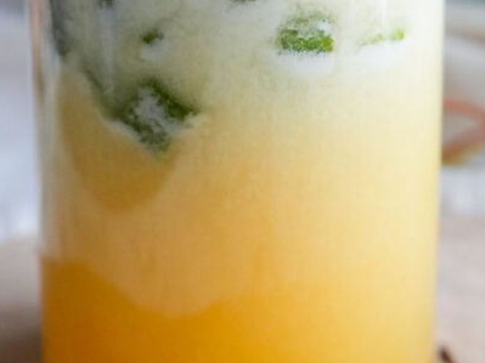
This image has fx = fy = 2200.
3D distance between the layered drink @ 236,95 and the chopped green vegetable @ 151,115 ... 0.7 in
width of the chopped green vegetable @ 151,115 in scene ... 0.5 in
